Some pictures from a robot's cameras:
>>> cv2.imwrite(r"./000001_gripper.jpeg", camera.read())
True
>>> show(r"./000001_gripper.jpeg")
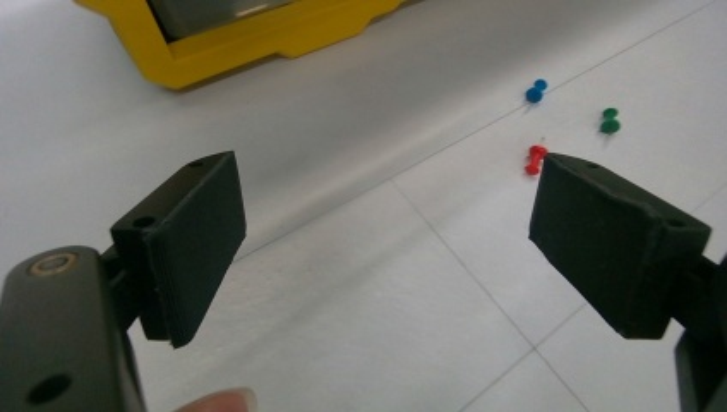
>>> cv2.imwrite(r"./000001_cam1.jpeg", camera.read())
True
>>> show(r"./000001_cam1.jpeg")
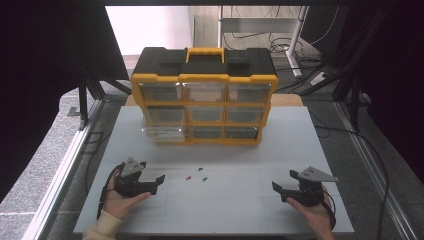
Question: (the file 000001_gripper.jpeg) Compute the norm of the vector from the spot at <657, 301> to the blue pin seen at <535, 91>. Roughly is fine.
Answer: 16 cm

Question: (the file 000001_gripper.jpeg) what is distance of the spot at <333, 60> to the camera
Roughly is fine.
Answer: 22 cm

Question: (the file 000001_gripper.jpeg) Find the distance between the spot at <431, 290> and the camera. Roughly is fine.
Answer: 15 cm

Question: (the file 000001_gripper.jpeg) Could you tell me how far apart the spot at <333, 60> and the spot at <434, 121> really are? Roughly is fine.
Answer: 7 cm

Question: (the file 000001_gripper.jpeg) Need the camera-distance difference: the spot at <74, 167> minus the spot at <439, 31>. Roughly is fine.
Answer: -6 cm

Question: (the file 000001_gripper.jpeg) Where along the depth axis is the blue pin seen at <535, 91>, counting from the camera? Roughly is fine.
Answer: 20 cm

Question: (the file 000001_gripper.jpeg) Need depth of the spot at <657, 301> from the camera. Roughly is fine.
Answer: 7 cm

